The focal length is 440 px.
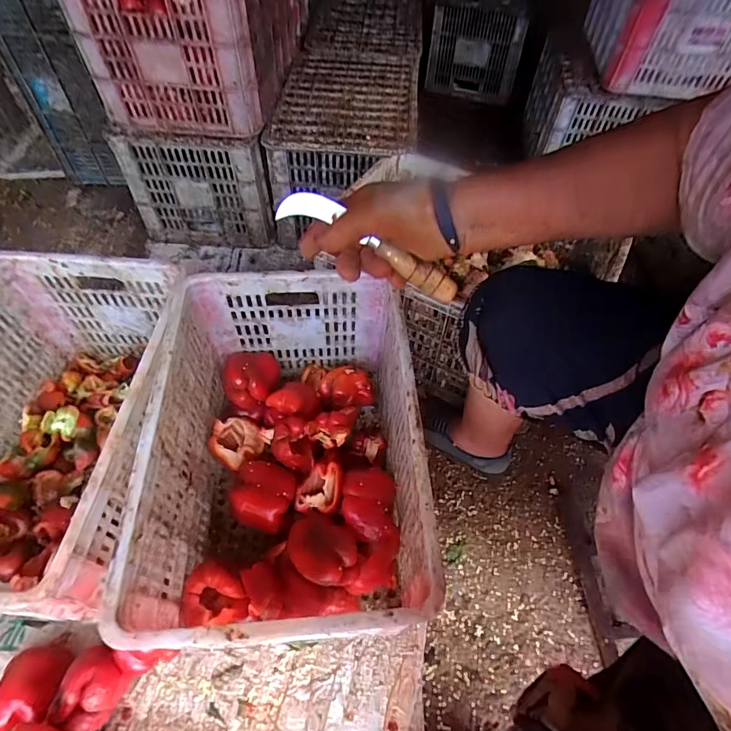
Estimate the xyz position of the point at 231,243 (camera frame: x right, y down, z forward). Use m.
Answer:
(-0.360, -0.327, 1.176)

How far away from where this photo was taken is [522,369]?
47.0 centimetres

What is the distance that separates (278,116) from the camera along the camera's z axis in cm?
99.9

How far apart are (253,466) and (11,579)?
1.255ft

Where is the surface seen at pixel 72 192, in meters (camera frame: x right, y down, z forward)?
(-0.857, -0.507, 1.280)

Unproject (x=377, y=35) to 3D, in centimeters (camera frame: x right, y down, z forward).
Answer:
(3.6, -97.0, 128.8)

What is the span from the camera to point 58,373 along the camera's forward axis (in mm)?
890

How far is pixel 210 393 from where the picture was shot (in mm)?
806

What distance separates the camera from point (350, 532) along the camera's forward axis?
2.188 ft

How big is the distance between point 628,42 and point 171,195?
3.784 ft

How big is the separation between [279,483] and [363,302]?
34.0cm

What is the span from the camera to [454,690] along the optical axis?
2.109 ft

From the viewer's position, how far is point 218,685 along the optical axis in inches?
25.06

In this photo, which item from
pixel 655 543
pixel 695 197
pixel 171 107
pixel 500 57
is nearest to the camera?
pixel 655 543

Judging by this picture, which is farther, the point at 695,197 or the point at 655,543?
the point at 695,197

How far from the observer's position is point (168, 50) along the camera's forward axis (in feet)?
2.732

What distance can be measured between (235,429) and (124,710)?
1.407ft

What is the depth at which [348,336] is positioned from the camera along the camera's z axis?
0.848m

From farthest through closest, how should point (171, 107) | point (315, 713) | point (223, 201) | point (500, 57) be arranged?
point (500, 57), point (223, 201), point (171, 107), point (315, 713)

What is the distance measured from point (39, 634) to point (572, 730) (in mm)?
756

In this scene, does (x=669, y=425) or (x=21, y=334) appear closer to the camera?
(x=669, y=425)

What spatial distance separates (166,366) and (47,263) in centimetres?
33.7

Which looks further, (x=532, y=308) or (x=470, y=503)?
(x=470, y=503)
